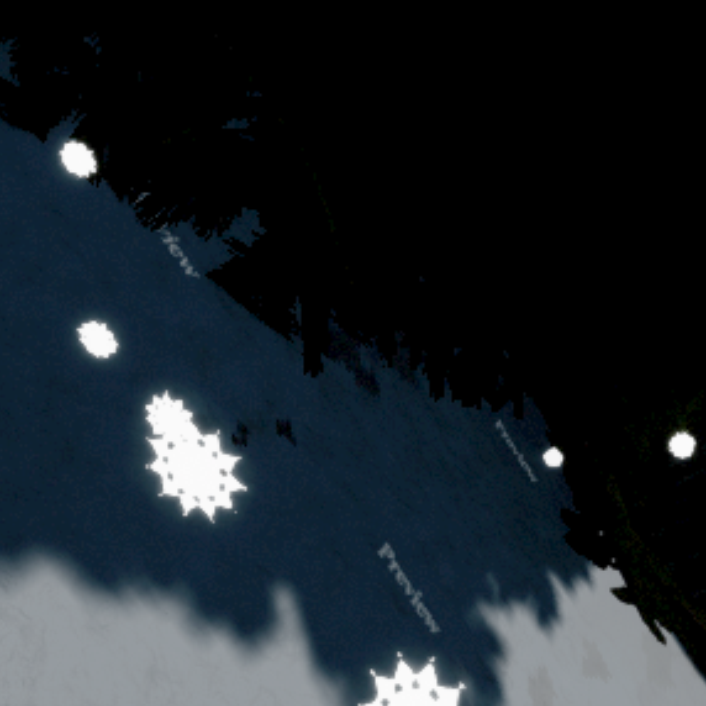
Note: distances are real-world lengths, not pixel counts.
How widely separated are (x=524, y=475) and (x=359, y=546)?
2.69 m

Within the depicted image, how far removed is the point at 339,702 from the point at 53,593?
153 centimetres

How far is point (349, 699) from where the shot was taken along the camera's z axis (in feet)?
12.3

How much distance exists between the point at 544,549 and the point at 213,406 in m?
3.34

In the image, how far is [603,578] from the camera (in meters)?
6.84

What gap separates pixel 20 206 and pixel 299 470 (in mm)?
1913

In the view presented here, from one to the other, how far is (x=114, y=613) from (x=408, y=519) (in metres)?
2.33

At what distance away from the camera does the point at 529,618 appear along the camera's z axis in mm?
5502

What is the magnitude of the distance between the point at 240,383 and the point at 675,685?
5182 mm

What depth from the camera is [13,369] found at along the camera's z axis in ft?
11.4

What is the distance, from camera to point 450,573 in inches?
199

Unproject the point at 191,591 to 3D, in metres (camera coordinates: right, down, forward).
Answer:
(-0.72, 1.09, 3.46)

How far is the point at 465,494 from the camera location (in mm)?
5786

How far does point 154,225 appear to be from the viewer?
15.5ft

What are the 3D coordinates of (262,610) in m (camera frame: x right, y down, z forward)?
(-0.43, 1.27, 3.70)

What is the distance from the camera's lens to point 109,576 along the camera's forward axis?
10.5ft

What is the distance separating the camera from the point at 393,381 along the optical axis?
19.3 ft

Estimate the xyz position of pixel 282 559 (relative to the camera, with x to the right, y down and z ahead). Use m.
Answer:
(-0.36, 1.09, 4.00)
